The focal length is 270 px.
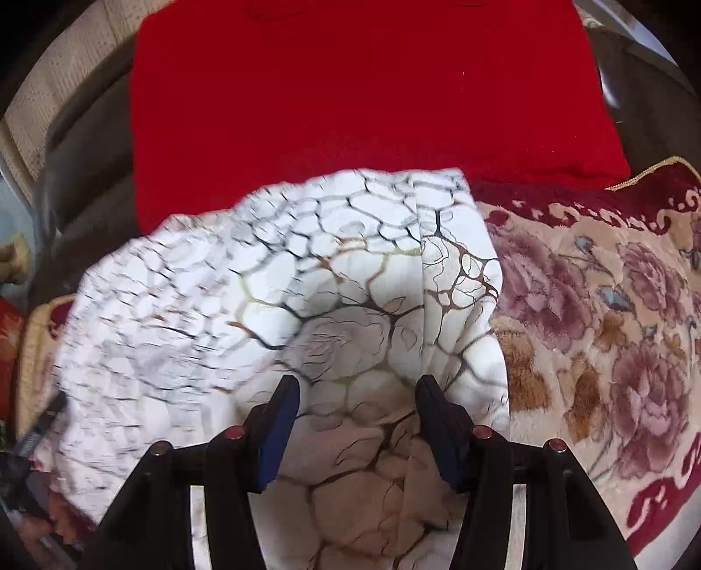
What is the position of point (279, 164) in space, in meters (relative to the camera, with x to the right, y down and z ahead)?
(-0.105, -0.199, 0.324)

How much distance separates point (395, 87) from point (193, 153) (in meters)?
0.305

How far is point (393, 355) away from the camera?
0.138 meters

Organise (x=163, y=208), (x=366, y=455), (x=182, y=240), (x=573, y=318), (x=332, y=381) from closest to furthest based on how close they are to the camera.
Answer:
(x=366, y=455) → (x=332, y=381) → (x=573, y=318) → (x=182, y=240) → (x=163, y=208)

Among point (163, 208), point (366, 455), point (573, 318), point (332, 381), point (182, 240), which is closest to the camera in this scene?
point (366, 455)

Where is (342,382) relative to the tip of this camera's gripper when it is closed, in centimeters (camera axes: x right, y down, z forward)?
(-0.8, 0.3, 1.0)

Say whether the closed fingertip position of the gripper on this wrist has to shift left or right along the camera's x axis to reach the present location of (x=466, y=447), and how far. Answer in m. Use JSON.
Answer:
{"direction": "right", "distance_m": 0.034}

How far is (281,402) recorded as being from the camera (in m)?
0.099

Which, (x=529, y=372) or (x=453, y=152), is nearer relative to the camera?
(x=529, y=372)

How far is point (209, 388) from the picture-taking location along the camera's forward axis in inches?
6.22

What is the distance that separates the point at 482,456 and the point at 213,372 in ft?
0.557

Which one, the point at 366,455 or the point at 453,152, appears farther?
the point at 453,152

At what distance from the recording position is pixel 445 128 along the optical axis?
28.8 centimetres

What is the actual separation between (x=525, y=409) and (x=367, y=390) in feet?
0.306

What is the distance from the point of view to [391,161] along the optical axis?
1.039 ft

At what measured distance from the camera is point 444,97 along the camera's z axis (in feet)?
0.880

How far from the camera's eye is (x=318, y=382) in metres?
0.143

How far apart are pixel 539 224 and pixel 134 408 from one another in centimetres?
42.2

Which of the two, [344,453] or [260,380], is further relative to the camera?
[260,380]

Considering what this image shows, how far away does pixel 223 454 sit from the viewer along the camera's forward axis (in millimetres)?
65

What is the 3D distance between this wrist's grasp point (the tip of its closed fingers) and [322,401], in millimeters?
24

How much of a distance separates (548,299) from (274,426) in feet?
0.717

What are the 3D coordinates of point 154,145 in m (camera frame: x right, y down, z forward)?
(-0.326, -0.262, 0.283)

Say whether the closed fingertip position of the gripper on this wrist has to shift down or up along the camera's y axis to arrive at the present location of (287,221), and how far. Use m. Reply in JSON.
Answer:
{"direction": "up", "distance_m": 0.109}

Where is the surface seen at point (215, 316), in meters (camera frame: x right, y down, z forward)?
(-0.109, 0.007, 0.189)

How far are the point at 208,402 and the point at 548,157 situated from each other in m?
0.501

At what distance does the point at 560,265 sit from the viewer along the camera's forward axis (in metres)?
0.200
